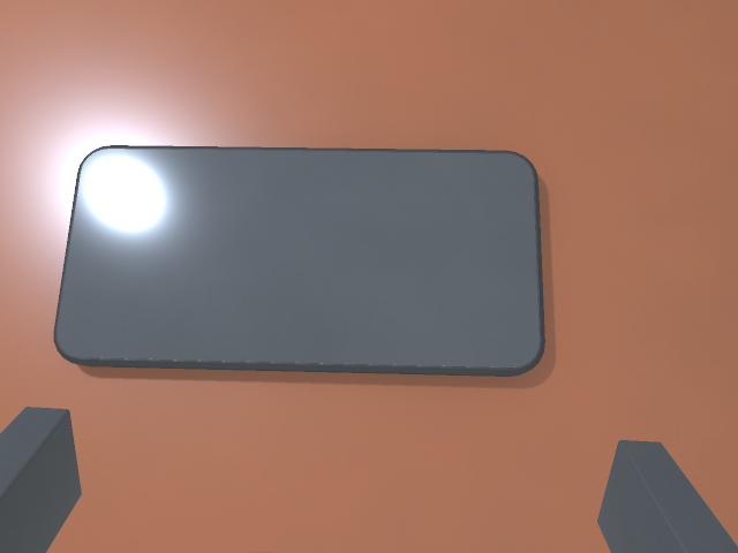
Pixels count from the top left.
Prompt: Depth to the spot at (54, 135), please.
Response: about 205 millimetres

Prompt: I'm wondering how far the phone at (303, 260) is from the spot at (285, 166).
Response: about 31 millimetres

Prompt: Say the depth of the phone at (303, 260).
Response: about 184 millimetres

Prompt: How far off is the spot at (220, 145) from whoever took this picture?
Response: about 202 millimetres

Prompt: I'd like to know the distance between the spot at (422, 116) and the spot at (705, 187).
Response: about 92 millimetres

Prompt: From where this photo was taken, how far away is the spot at (422, 116)?
Response: about 203 millimetres

Prompt: What's the z-distance of the spot at (285, 166) from the camera?
Response: about 191 millimetres

